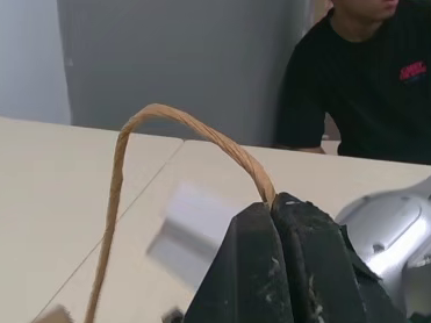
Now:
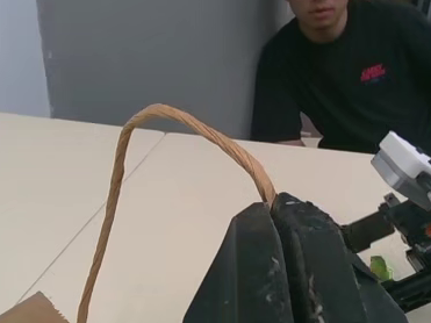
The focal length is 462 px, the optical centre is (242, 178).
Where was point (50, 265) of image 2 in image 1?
[72, 274]
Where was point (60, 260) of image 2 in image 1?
[83, 269]
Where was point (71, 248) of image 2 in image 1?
[93, 256]
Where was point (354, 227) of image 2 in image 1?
moved
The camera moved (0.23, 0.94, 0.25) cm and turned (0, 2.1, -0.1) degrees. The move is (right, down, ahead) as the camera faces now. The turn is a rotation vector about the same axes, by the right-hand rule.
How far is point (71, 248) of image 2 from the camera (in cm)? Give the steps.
Match in image 1: (93, 256)
Lens distortion: small
Without the rotation = (93, 256) rotated by (0, -2.1, 0.1) degrees = (74, 257)
Parallax in y = 257 - 248 = 9 px, too small to triangulate
Depth ≈ 44.6 cm
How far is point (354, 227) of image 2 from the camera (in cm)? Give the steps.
Match in image 1: it moved, so can't triangulate
Depth ≈ 33.8 cm
